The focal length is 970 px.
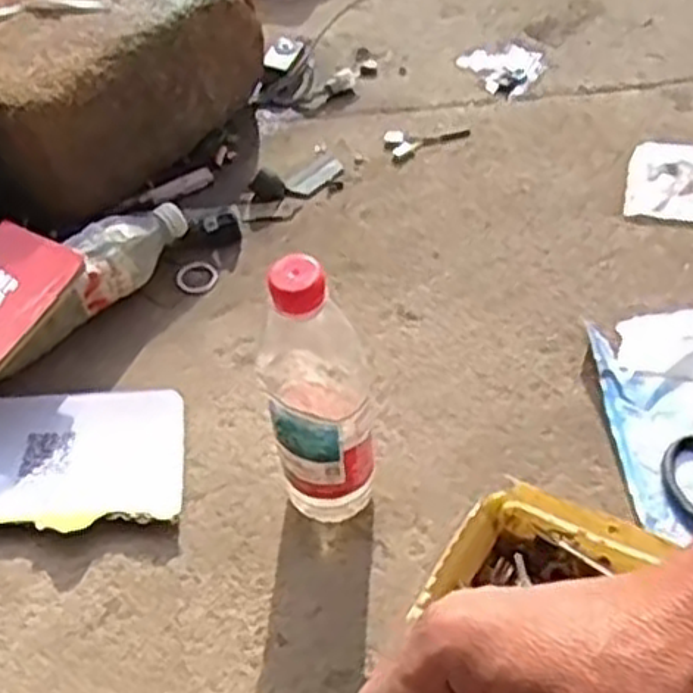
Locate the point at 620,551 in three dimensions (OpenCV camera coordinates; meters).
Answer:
(0.172, 0.128, 0.616)

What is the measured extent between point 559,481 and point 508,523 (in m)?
0.060

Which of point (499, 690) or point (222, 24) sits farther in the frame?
point (222, 24)

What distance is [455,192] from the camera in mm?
865

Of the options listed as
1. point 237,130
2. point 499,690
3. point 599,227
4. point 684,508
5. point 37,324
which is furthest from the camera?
point 237,130

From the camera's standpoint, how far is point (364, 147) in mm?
901

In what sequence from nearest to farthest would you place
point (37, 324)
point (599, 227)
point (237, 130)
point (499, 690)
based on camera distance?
1. point (499, 690)
2. point (37, 324)
3. point (599, 227)
4. point (237, 130)

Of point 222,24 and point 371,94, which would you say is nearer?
point 222,24

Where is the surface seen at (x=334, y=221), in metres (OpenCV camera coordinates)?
(-0.010, -0.111, 0.855)

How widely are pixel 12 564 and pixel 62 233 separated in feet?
1.021

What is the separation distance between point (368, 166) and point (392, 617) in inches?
16.84

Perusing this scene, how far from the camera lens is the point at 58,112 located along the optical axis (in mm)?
768

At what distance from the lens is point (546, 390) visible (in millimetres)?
729

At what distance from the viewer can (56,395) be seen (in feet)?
2.462

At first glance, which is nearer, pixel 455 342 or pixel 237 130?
pixel 455 342

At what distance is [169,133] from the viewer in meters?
0.868

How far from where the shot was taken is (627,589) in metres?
0.309

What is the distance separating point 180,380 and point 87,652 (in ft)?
0.735

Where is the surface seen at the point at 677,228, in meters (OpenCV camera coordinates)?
(0.272, -0.097, 0.804)

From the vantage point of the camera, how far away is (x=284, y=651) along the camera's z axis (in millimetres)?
617

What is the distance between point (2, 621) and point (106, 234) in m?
0.305

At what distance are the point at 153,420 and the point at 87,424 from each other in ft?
0.168

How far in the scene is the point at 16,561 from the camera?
0.663 metres
